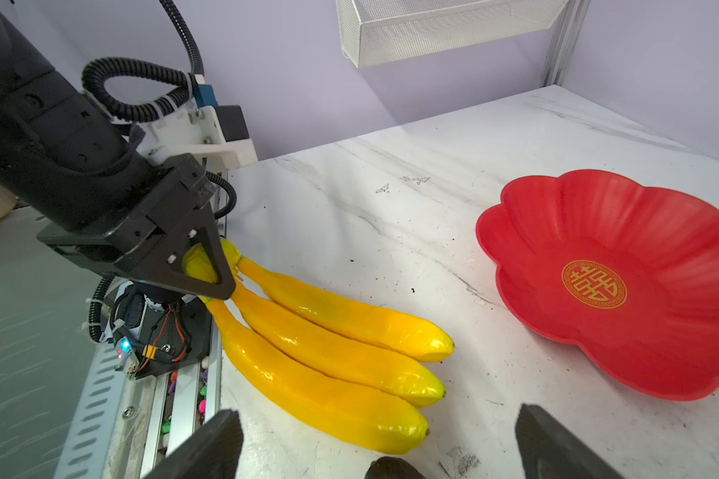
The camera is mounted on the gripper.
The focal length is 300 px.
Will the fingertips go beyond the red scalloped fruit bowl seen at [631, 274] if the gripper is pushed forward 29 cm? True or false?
True.
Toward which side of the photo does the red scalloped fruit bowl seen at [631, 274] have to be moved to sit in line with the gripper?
Left.
